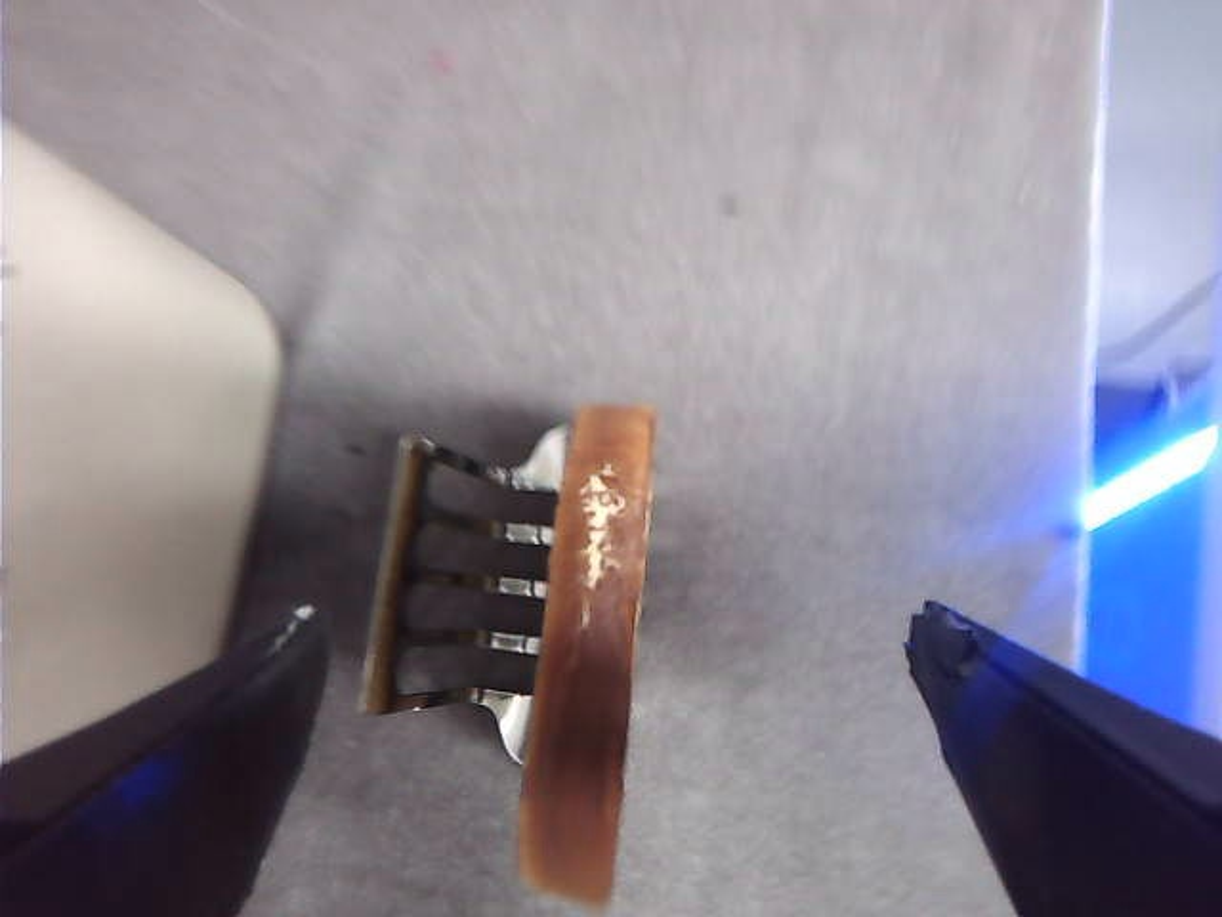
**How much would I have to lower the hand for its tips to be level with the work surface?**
17.2 cm

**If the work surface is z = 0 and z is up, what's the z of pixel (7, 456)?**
13.1 cm

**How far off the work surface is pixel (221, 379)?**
5.6 cm

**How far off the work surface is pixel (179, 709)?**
22.5 cm

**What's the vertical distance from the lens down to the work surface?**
30.7 cm

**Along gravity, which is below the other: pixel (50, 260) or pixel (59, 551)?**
pixel (59, 551)

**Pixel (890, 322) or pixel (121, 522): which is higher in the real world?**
pixel (121, 522)

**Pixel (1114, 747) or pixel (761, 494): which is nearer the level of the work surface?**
pixel (761, 494)

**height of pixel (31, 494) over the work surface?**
12.1 cm

